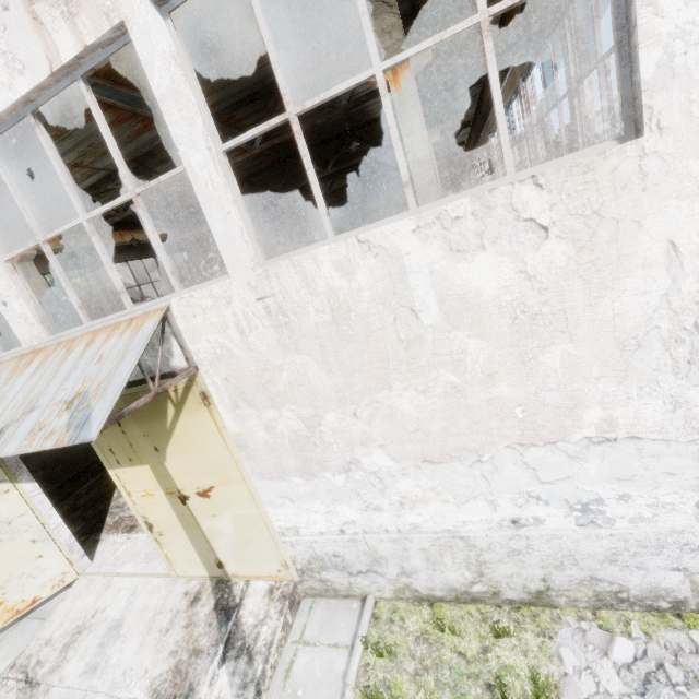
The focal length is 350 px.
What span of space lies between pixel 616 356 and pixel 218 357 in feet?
14.8

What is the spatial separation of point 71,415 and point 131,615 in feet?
17.0

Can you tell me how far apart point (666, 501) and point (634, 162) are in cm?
351

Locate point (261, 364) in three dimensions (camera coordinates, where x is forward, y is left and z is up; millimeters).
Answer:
(4504, 1133, -190)

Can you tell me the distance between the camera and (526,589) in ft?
15.5

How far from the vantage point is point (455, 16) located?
9.30 m

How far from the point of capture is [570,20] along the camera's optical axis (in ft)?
19.7

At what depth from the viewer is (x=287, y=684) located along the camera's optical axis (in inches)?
192

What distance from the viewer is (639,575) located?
4207mm

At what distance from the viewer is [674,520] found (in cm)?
385

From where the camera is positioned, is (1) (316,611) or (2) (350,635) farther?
(1) (316,611)

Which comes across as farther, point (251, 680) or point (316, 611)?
point (316, 611)

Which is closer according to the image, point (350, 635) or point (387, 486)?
point (387, 486)

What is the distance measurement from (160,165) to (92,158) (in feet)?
8.42

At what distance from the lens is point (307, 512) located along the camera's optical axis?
527 cm

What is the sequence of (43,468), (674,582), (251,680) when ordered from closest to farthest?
(674,582)
(251,680)
(43,468)

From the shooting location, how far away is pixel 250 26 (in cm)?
724

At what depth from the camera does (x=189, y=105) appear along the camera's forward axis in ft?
11.7

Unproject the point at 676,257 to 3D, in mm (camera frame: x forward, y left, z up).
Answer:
(3002, -2810, 793)

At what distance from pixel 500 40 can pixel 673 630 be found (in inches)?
565

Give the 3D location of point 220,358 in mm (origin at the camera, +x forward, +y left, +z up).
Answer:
(4645, 1720, -123)

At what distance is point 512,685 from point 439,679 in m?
0.86

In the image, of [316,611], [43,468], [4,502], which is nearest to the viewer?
[316,611]
